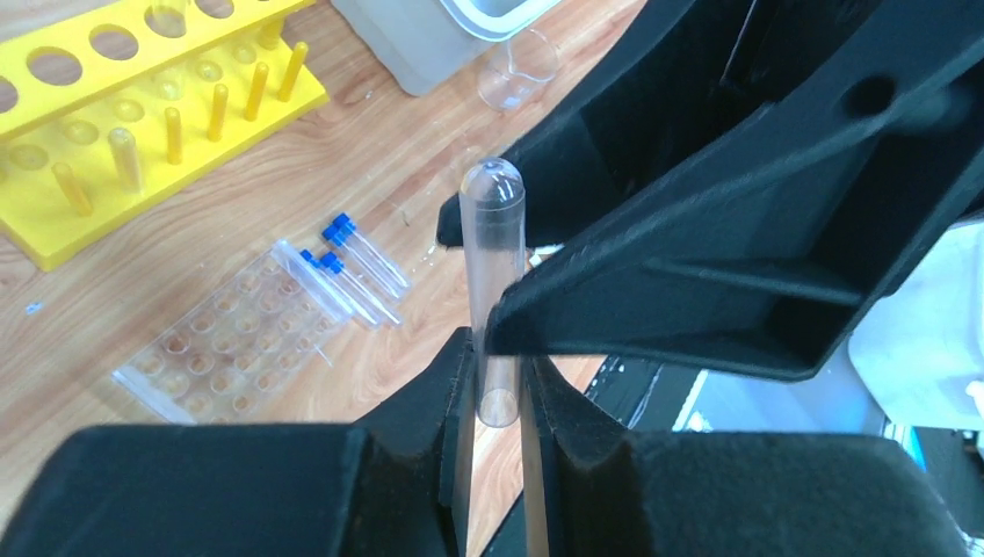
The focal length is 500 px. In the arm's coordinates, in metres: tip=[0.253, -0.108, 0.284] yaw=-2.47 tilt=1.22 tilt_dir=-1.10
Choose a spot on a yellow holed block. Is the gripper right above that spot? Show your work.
Yellow holed block: at (45, 225)
Going straight down, the gripper lands at: (498, 345)
Gap right in the picture ≈ -0.180 m
Gap up in the picture ≈ 0.090 m
Picture right, in the arm's axes = (cos(yaw), sin(yaw)) = (cos(-2.47), sin(-2.47)) = (-0.783, -0.622)
Picture up, in the arm's axes = (-sin(yaw), cos(yaw)) = (0.622, -0.783)
Move = gap right × picture right + gap up × picture up = -0.180 × (-0.783, -0.622) + 0.090 × (0.622, -0.783) = (0.197, 0.041) m
New position = tip + move = (0.253, -0.108) + (0.197, 0.041) = (0.450, -0.067) m
Distance to move = √(0.197² + 0.041²) = 0.201 m
Lined up (within 0.02 m)? 0.201 ≥ 0.02, so no
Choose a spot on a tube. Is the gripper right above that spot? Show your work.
Tube: at (493, 194)
Going straight down, the gripper lands at: (498, 345)
Gap right in the picture ≈ -0.034 m
Gap up in the picture ≈ 0.015 m
Picture right, in the arm's axes = (cos(yaw), sin(yaw)) = (cos(-2.47), sin(-2.47)) = (-0.783, -0.622)
Picture up, in the arm's axes = (-sin(yaw), cos(yaw)) = (0.622, -0.783)
Move = gap right × picture right + gap up × picture up = -0.034 × (-0.783, -0.622) + 0.015 × (0.622, -0.783) = (0.036, 0.009) m
New position = tip + move = (0.253, -0.108) + (0.036, 0.009) = (0.289, -0.099) m
Distance to move = √(0.036² + 0.009²) = 0.037 m
Lined up (within 0.02 m)? 0.037 ≥ 0.02, so no
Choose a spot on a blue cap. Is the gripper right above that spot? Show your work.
Blue cap: at (330, 261)
Going straight down, the gripper lands at: (498, 345)
Gap right in the picture ≈ -0.010 m
Gap up in the picture ≈ 0.103 m
Picture right, in the arm's axes = (cos(yaw), sin(yaw)) = (cos(-2.47), sin(-2.47)) = (-0.783, -0.622)
Picture up, in the arm's axes = (-sin(yaw), cos(yaw)) = (0.622, -0.783)
Move = gap right × picture right + gap up × picture up = -0.010 × (-0.783, -0.622) + 0.103 × (0.622, -0.783) = (0.072, -0.074) m
New position = tip + move = (0.253, -0.108) + (0.072, -0.074) = (0.325, -0.182) m
Distance to move = √(0.072² + (-0.074)²) = 0.103 m
Lined up (within 0.02 m)? 0.103 ≥ 0.02, so no
